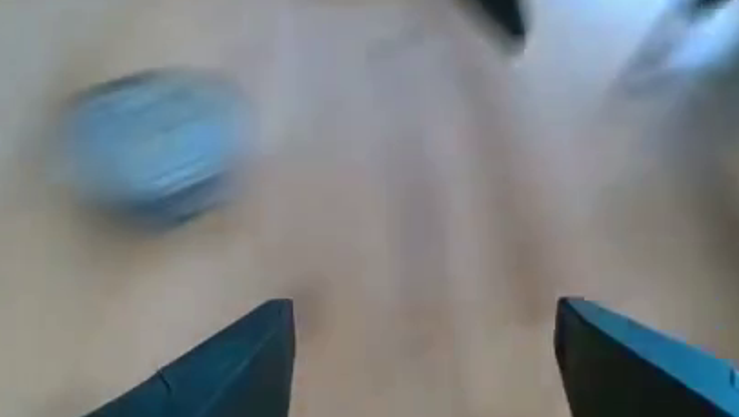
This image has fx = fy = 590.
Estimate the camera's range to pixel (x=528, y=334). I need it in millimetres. 324 millimeters
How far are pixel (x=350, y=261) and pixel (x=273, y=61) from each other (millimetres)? 164 millimeters
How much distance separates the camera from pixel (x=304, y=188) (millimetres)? 352 millimeters
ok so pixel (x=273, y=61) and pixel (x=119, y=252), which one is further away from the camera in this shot pixel (x=273, y=61)
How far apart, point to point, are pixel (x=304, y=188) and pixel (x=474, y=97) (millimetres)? 153 millimeters
